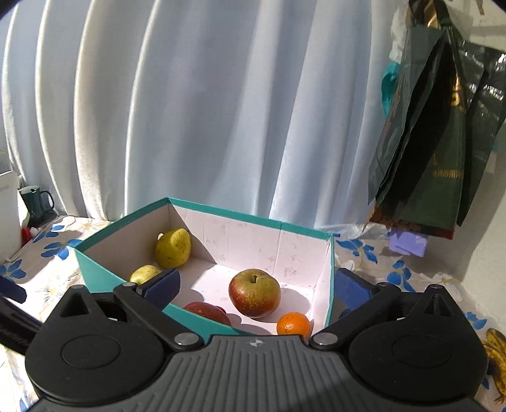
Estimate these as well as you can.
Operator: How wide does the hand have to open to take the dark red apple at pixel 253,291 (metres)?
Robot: ~0.064 m
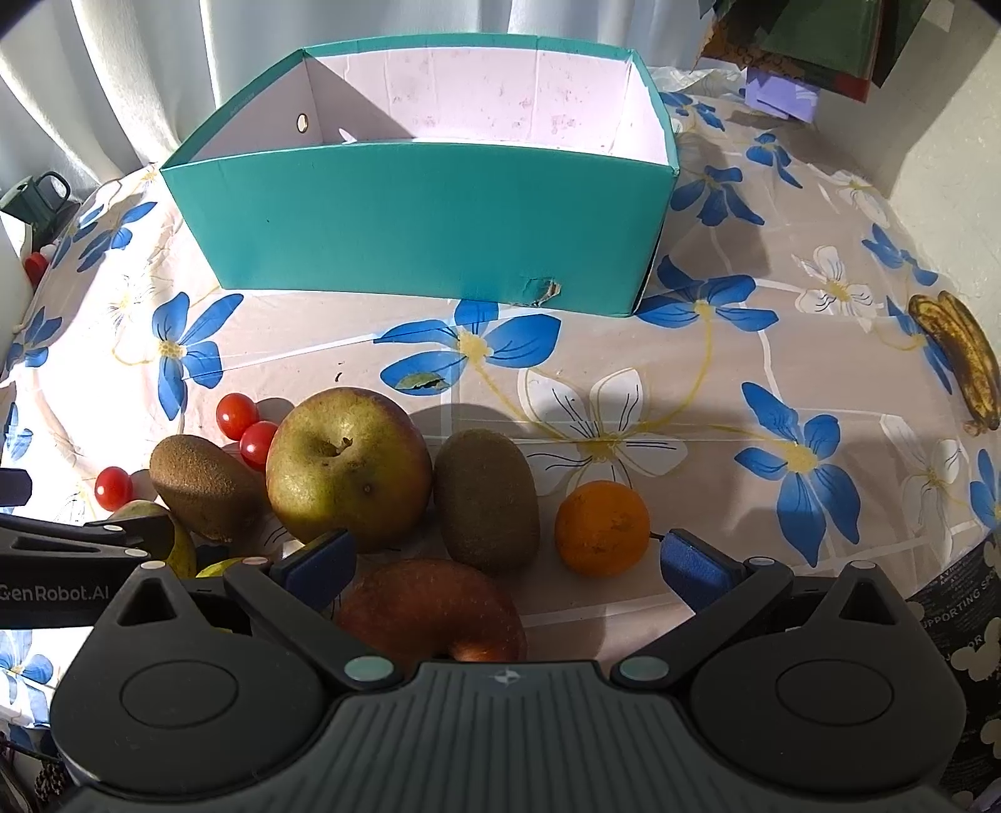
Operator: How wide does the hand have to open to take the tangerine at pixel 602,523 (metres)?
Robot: ~0.040 m
